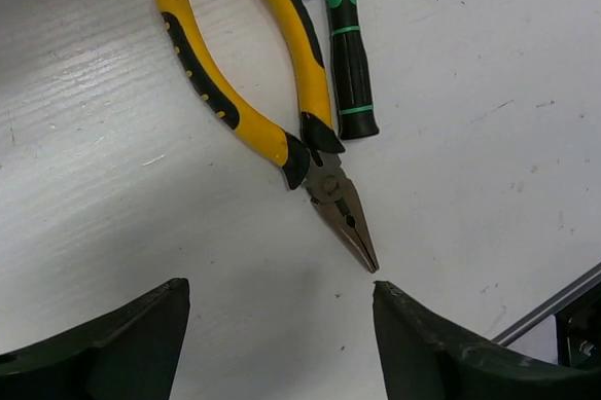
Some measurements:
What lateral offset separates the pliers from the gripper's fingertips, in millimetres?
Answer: 12 mm to the right.
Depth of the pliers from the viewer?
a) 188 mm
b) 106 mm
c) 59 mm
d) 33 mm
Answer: a
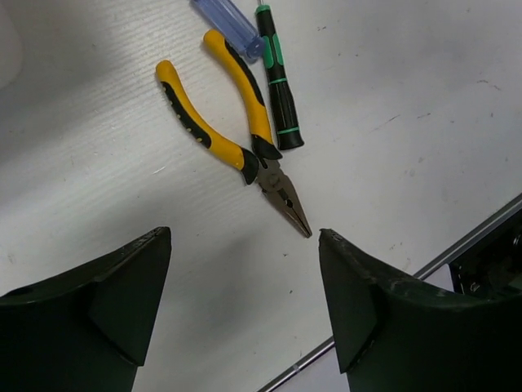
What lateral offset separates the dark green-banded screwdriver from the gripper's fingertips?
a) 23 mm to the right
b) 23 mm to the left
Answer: a
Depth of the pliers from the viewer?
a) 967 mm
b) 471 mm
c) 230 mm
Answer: c
